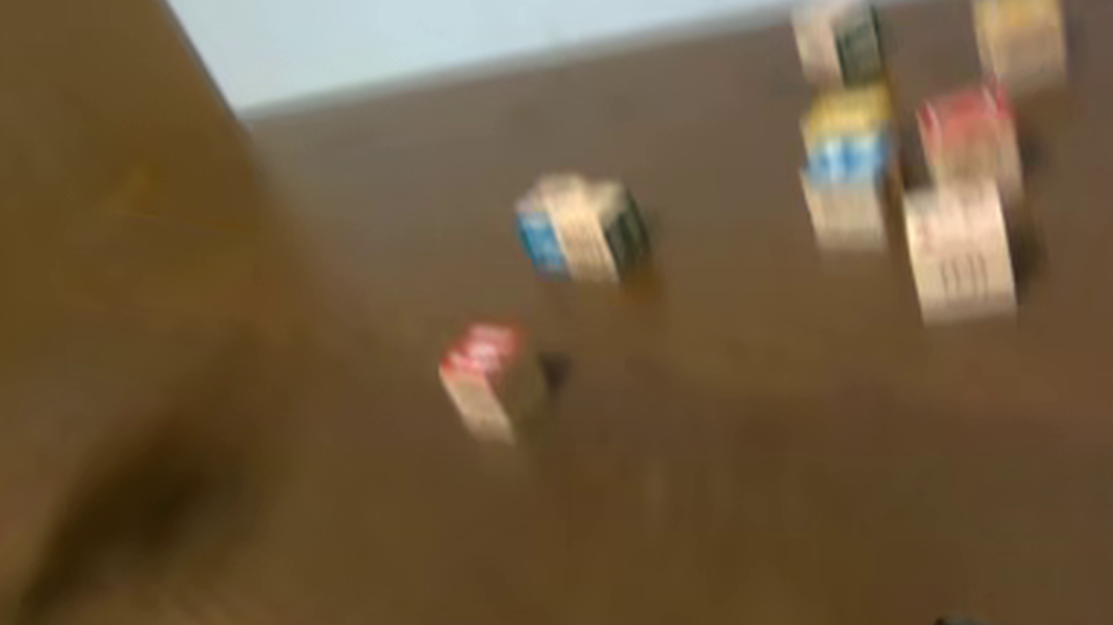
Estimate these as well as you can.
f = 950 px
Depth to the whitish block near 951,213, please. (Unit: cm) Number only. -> 32.7
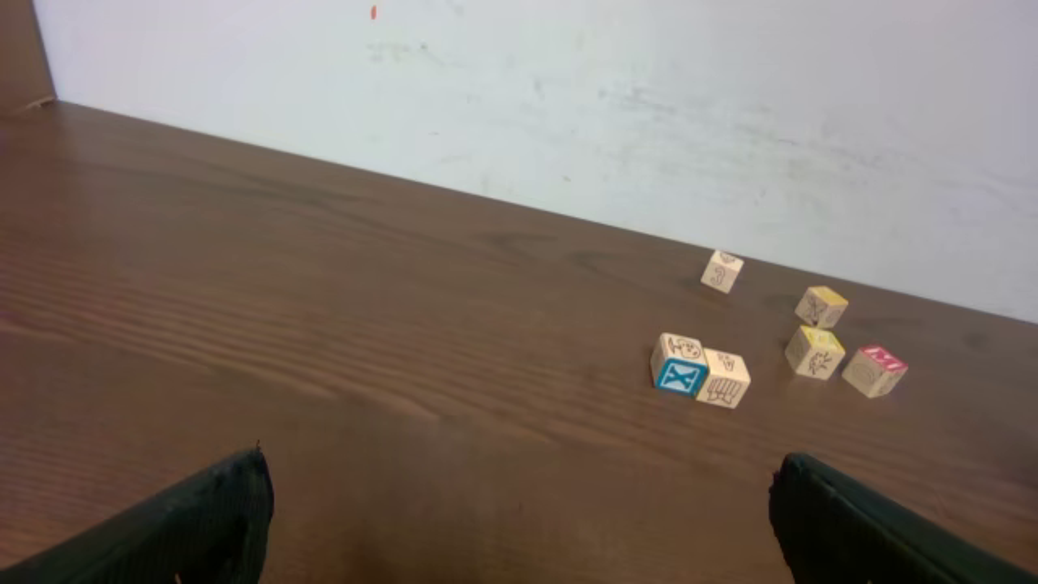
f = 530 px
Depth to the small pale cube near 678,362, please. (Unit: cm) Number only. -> 37.4
